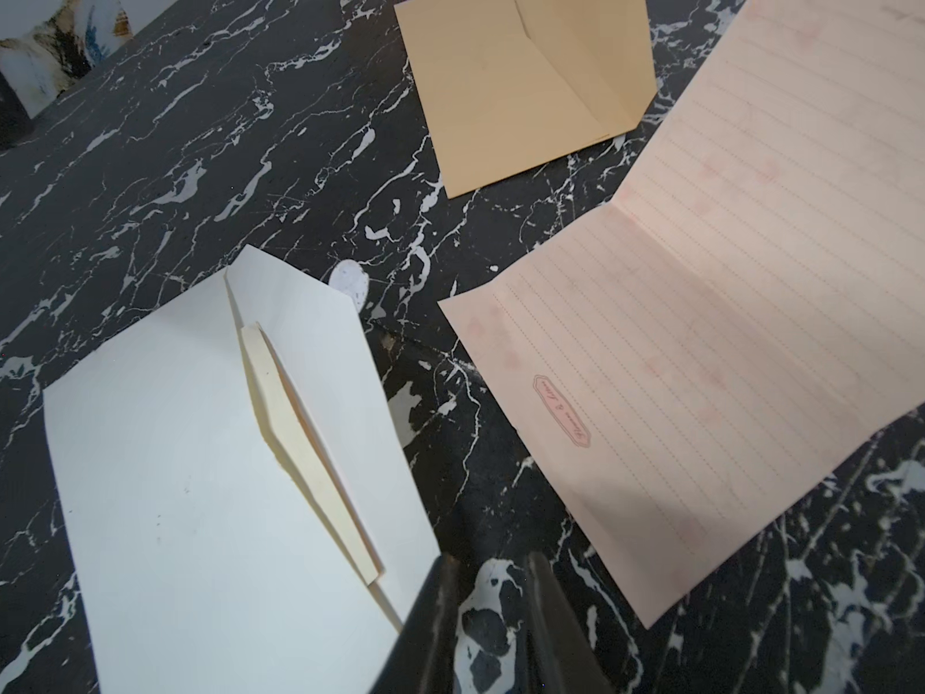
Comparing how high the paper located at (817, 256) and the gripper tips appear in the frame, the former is higher.
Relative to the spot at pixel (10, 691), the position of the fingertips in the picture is higher.
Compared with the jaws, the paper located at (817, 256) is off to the right.
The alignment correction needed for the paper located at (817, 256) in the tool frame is 120mm to the right and 53mm up.
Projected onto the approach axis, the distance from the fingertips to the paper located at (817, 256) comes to 82mm.
